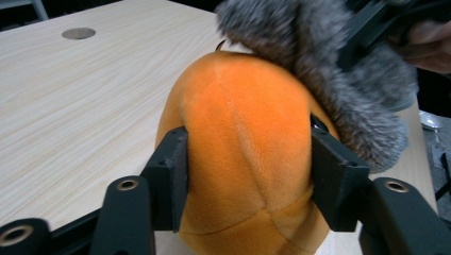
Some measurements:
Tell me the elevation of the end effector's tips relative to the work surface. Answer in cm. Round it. I'd estimate 9 cm.
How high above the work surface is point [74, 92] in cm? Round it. Its height is 0 cm.
